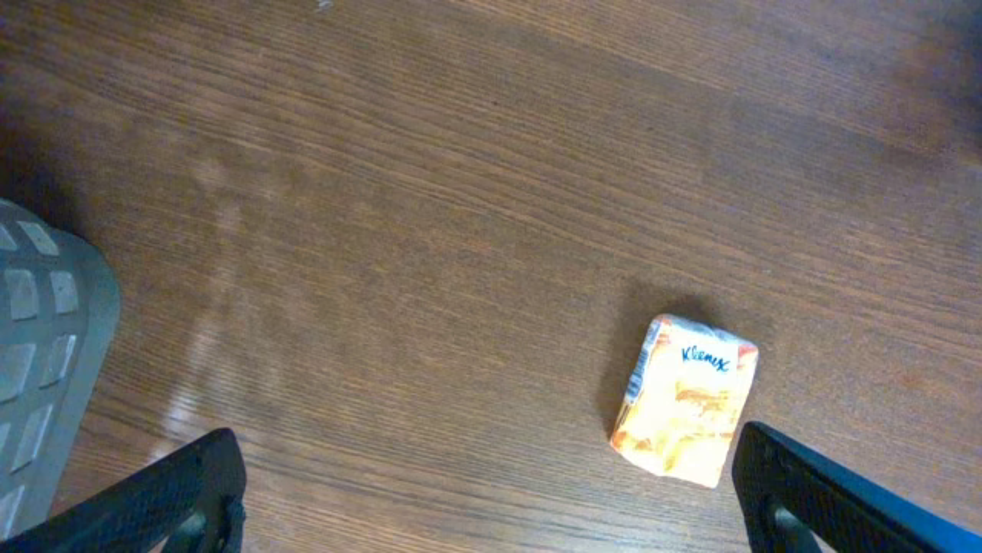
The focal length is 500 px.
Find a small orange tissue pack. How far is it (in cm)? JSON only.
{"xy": [697, 361], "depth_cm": 24.7}
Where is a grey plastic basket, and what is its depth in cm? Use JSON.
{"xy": [59, 292], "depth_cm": 20.3}
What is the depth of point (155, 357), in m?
0.260
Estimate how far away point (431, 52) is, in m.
0.266
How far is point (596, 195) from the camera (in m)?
0.271
